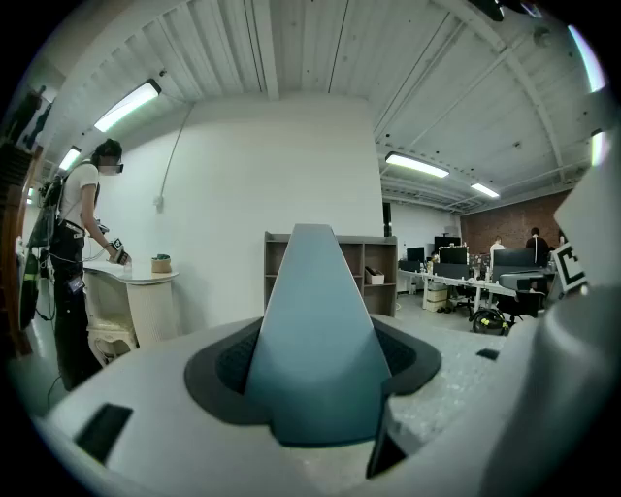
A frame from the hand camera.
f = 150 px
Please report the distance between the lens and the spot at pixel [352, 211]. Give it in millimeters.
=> 1049 mm
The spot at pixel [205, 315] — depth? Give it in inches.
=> 36.0 in
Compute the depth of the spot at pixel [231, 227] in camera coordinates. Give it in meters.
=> 0.965 m
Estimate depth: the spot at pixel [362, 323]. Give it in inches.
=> 3.2 in
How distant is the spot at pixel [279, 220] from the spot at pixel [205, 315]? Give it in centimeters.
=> 93.3 cm
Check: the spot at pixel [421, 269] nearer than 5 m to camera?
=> yes
